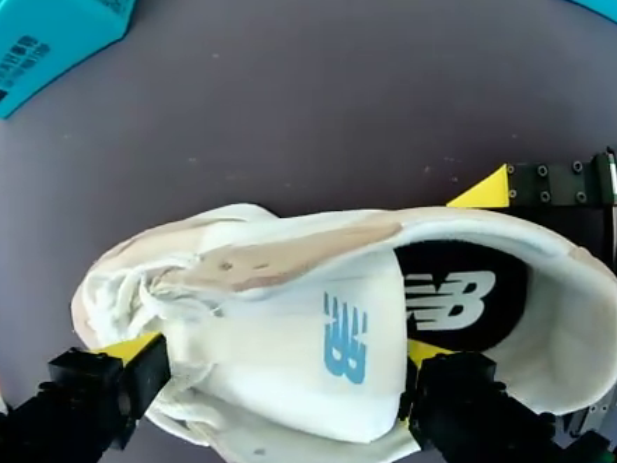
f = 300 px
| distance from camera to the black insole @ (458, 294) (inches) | 5 |
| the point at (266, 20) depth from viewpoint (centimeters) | 18 |
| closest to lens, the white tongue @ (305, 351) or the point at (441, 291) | white tongue @ (305, 351) |
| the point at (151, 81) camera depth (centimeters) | 20 |
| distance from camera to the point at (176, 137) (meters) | 0.19 |
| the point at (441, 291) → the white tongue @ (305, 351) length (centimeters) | 7 |
